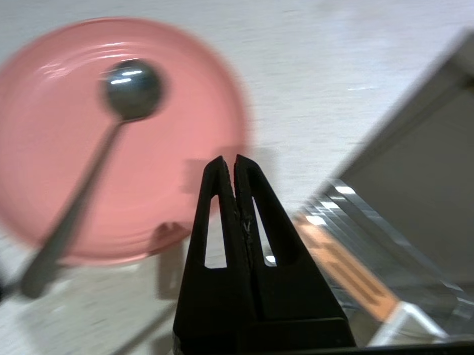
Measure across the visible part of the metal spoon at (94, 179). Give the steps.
Actual size ≈ 17.6 cm
Opposite edges: (49, 286), (144, 61)
Apparent size = √((144 − 49)² + (286 − 61)²) = 244 px
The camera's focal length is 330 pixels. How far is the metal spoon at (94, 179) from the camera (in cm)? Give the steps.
Depth = focal length × actual size ÷ apparent size = 330 × 17.6 ÷ 244 = 23.8 cm
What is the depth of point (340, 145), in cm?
26.8
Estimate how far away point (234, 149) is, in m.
0.244
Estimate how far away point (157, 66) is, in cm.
25.7
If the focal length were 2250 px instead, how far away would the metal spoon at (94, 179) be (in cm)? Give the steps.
Depth = focal length × actual size ÷ apparent size = 2250 × 17.6 ÷ 244 = 162.3 cm
